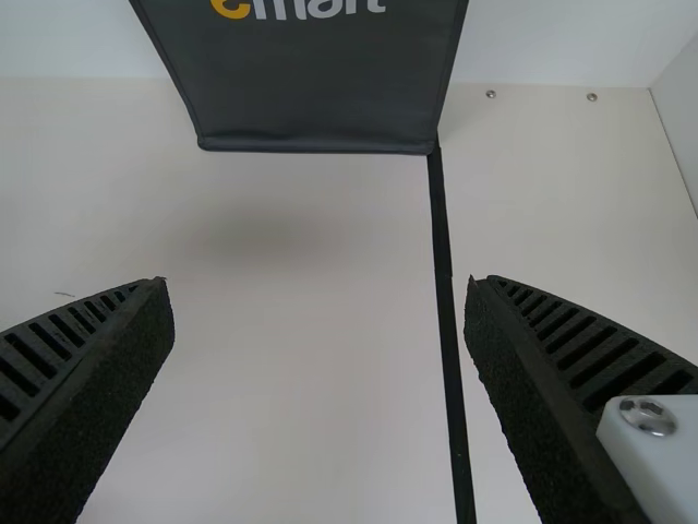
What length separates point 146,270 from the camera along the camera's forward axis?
46.2 cm

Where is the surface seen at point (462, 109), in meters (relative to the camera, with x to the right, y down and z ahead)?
(0.150, -0.201, 0.565)

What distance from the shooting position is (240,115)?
0.482 meters

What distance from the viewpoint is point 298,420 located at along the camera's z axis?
40.1cm

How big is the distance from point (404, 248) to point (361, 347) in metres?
0.122

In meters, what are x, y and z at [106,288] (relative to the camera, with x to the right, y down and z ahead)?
(-0.259, 0.029, 0.453)

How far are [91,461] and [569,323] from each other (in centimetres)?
9.5

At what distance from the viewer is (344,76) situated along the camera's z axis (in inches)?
17.00

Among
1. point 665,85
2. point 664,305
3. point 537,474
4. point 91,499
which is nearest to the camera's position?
point 537,474

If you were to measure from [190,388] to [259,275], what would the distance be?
131 mm

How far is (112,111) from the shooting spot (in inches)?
21.79

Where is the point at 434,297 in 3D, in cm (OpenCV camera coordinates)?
(9.0, 3.8, 45.5)

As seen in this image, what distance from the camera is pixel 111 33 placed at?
1.707 feet

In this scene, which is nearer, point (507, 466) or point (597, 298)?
point (507, 466)

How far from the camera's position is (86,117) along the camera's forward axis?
1.801 ft

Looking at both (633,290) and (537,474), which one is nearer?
(537,474)

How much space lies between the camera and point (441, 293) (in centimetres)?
45.6

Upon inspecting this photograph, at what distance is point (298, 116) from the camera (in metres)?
0.481

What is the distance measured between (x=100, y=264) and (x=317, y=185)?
10.09 inches

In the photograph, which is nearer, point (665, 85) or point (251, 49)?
point (251, 49)

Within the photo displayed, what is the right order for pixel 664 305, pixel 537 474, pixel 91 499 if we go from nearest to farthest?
pixel 537 474, pixel 91 499, pixel 664 305

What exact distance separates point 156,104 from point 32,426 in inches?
23.03

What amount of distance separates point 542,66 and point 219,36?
411 mm
